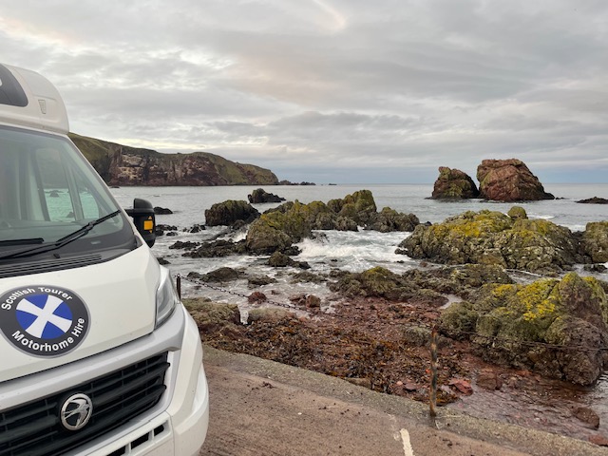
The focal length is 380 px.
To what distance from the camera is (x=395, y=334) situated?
10.7 metres

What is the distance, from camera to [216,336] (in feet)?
25.3

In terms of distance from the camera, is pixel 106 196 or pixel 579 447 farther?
pixel 579 447

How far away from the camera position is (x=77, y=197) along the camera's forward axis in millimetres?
3371

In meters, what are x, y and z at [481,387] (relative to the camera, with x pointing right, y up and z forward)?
(3.49, -3.13, 7.48)

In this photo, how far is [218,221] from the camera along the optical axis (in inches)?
1692

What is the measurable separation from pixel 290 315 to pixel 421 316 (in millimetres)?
4512

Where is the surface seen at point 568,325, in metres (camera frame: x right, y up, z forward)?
(5.75, -2.11, 8.25)

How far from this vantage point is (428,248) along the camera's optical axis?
24.2 m

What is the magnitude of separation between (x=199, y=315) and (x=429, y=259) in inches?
718

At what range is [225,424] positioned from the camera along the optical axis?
416cm

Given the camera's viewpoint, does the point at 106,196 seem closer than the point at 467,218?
Yes

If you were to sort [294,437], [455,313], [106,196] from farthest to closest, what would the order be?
[455,313], [294,437], [106,196]

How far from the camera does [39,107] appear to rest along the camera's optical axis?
3.26 meters

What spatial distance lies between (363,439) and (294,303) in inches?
420

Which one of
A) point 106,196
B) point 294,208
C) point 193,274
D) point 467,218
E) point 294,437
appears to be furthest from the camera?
point 294,208

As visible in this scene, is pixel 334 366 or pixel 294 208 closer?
pixel 334 366

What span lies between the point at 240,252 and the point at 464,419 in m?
22.7

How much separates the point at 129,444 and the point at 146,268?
1.07m

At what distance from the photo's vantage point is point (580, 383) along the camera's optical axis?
7.61 metres

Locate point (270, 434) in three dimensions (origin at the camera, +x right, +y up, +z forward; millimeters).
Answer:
(-354, -2168, 3986)

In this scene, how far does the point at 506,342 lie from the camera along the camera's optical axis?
862 cm

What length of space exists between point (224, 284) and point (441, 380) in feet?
40.4
